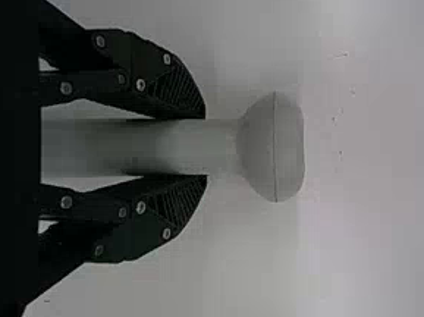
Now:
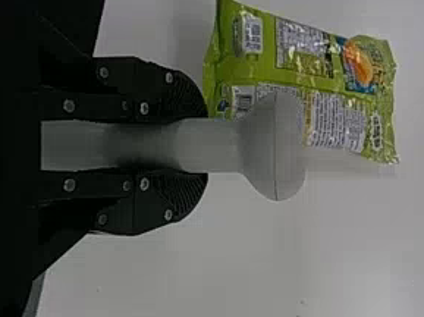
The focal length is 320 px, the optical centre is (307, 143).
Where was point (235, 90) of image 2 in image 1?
out of view
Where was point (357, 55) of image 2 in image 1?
out of view
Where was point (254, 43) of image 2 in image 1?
out of view
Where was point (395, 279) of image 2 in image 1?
[306, 121]
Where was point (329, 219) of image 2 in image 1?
[201, 10]
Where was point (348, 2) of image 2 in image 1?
out of view
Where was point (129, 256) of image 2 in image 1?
out of view
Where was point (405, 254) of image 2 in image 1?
[324, 91]
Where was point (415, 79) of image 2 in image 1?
out of view
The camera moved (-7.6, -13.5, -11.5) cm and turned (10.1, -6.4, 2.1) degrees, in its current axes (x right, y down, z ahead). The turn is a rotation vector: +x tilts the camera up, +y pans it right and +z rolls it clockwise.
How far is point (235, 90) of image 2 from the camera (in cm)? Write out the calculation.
Match in image 1: out of view, so can't triangulate
Estimated depth ≈ 29.9 cm
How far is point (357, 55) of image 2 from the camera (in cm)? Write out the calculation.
Match in image 1: out of view, so can't triangulate
Estimated depth ≈ 36.6 cm
